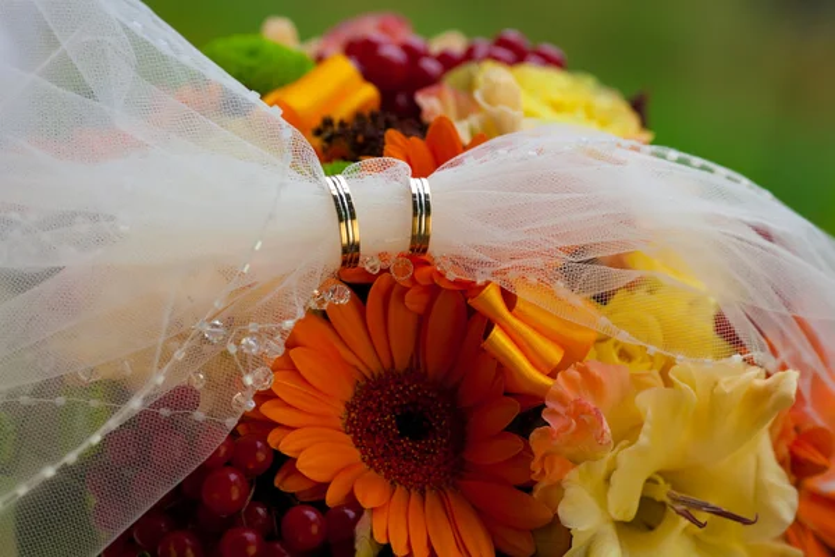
At what distance from the camera does the gold wedding ring at pixel [345, 220] appear? (Unit: centimetres) Round it.
30 centimetres
What distance is there between the dark orange flower center at pixel [407, 429] and the yellow flower at pixel [528, 102]? (Unit: centimetres) Round it.
12 centimetres
Can you tell me which is farther away, the yellow flower at pixel [528, 102] or point [3, 432]?
the yellow flower at pixel [528, 102]
What's the distance from my viewpoint to the dark orange flower center at pixel [407, 429]? (Unit: centimetres) Round it.
32 centimetres
Relative to the camera, is the cluster of red berries at pixel [429, 66] farther off than point [387, 255]?
yes
How far are the cluster of red berries at pixel [429, 66] and the gold wedding ring at pixel [345, 220] from each other? (Unit: centimetres) Round it.
13 centimetres
How much distance lies between point [3, 432] and point [487, 298], point to point? (Unit: centimetres) Round it.
11 centimetres
